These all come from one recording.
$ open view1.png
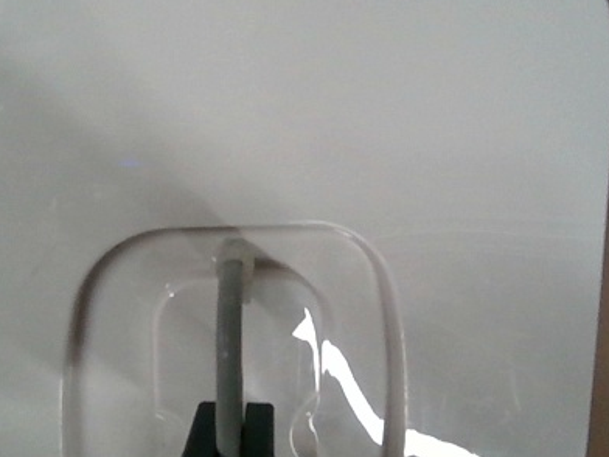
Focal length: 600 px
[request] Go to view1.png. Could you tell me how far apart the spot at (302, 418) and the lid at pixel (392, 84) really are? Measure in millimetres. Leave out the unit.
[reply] 99
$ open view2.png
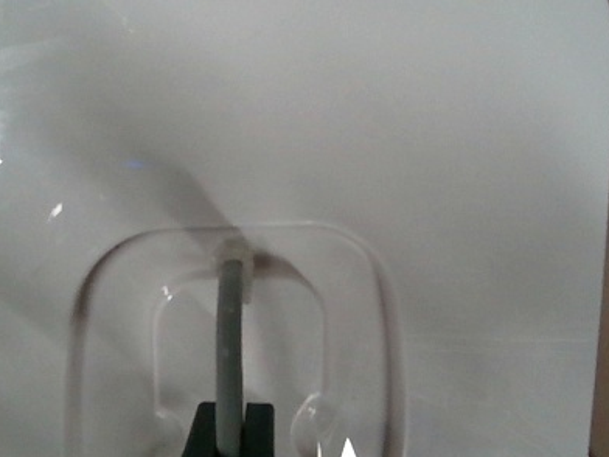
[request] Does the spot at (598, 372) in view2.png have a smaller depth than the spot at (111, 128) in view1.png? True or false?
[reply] False
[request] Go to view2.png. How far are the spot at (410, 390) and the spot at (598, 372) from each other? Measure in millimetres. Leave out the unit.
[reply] 502
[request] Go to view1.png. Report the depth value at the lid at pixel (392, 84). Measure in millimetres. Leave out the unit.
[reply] 164
